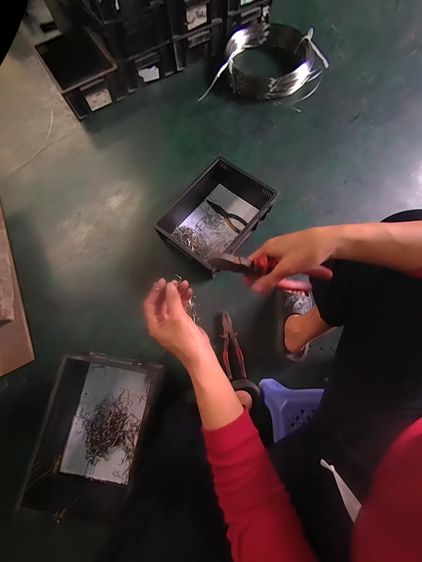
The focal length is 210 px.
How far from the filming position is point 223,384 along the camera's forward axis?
286mm

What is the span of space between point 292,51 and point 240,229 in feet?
3.12

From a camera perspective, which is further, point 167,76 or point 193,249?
point 167,76

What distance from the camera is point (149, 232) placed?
76.5 centimetres

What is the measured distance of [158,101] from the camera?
103.0 cm

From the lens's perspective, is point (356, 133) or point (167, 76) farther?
point (167, 76)

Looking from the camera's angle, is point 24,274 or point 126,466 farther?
point 24,274

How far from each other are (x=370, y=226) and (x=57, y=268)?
34.48 inches

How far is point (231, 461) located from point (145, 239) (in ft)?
2.23

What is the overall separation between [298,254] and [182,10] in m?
1.18

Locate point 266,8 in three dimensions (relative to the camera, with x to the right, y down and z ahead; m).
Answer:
(0.248, -1.220, 0.953)

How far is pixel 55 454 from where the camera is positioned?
1.827 feet

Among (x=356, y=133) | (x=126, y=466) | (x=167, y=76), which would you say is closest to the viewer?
(x=126, y=466)

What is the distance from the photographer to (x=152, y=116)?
2.801 ft

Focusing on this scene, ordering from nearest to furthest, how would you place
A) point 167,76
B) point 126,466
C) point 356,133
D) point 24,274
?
point 126,466 → point 24,274 → point 356,133 → point 167,76

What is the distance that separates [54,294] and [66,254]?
148 mm

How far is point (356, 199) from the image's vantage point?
0.77 metres

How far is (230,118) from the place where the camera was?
0.91 m

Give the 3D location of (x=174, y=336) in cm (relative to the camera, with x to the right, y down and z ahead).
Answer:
(-4.8, 7.3, 27.9)

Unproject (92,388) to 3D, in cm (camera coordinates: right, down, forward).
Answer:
(-34.6, 31.6, 62.5)

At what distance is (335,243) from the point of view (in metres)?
0.24

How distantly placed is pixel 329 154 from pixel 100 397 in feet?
3.85

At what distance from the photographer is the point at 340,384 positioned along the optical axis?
58.8cm
